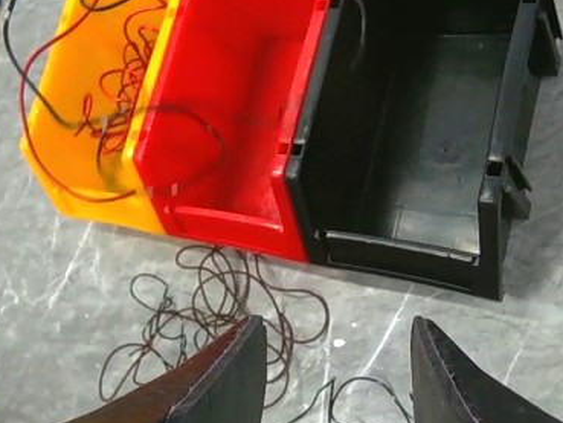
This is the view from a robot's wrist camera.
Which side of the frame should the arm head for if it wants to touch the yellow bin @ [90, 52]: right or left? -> left
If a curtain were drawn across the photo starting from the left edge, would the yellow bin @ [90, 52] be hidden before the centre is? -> yes
